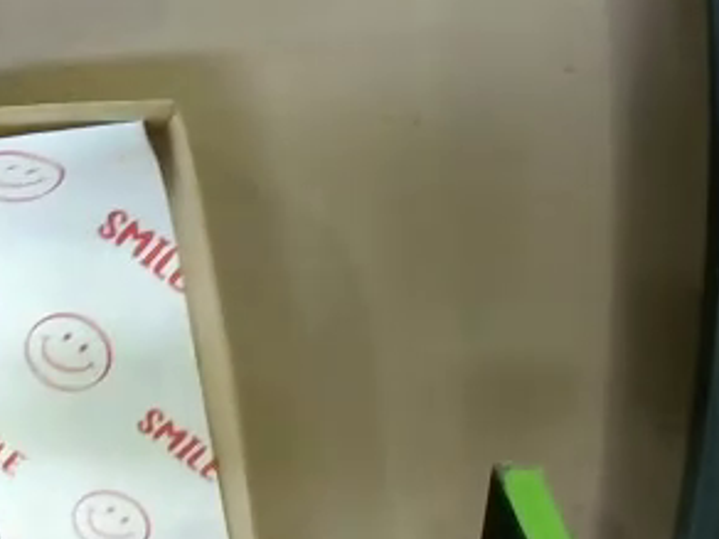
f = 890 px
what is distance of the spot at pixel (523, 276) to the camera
16.9 cm
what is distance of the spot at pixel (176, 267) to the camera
16.5 cm
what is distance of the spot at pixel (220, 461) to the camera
18.1 cm
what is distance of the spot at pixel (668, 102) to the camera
15.8 cm
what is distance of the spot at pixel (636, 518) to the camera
19.3 cm
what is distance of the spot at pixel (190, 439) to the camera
17.9 cm
